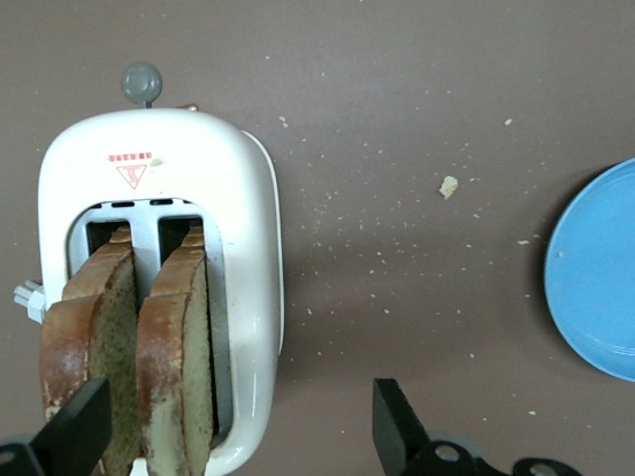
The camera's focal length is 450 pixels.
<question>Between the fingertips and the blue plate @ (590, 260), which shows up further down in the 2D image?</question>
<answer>the fingertips</answer>
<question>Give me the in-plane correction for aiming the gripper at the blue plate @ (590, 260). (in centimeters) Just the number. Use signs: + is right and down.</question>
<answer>(29.1, -0.7)</answer>
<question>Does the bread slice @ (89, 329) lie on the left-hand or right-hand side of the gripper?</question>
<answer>left</answer>
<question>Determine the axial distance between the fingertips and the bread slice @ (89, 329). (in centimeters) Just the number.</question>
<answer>2.2</answer>
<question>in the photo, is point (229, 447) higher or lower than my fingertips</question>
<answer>lower</answer>
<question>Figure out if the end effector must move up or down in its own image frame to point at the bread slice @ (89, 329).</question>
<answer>up</answer>
